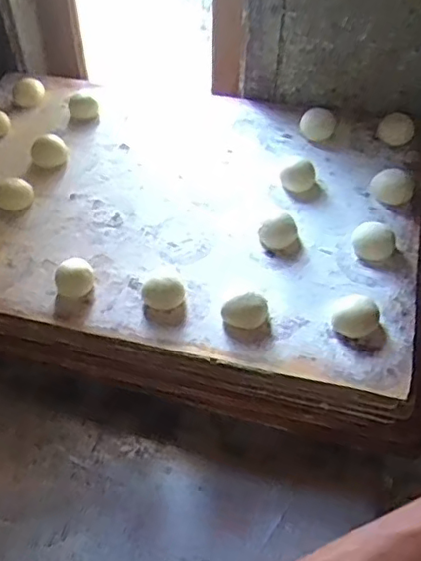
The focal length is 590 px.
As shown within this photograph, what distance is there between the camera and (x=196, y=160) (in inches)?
29.62

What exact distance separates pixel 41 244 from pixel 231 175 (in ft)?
0.819

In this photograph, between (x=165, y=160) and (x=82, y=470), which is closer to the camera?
(x=82, y=470)

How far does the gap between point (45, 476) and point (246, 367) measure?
0.740 ft

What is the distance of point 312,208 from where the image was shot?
69.2 cm

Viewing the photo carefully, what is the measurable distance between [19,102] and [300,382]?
61.4cm

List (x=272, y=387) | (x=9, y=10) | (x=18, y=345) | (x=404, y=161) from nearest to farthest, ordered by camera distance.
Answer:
(x=272, y=387), (x=18, y=345), (x=404, y=161), (x=9, y=10)

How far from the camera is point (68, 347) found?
60.3cm

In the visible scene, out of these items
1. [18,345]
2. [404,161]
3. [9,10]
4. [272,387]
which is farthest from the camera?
[9,10]

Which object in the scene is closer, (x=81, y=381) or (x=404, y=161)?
(x=81, y=381)

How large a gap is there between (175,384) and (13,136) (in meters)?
0.467

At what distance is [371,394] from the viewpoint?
1.771 ft

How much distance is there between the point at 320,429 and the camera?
59.2cm

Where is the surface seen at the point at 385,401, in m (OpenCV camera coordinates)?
(0.158, 0.110, 0.539)

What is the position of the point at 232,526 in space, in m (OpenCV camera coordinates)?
(0.020, 0.226, 0.531)

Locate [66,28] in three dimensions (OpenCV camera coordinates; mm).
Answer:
(-231, -401, 940)

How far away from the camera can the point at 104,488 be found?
0.552 meters

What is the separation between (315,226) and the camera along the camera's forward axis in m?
0.671

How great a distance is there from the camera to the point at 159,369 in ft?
1.931

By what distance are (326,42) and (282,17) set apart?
2.56 inches

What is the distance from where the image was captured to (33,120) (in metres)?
0.849

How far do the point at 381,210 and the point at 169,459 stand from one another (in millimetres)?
366

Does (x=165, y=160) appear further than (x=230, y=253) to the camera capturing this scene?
Yes
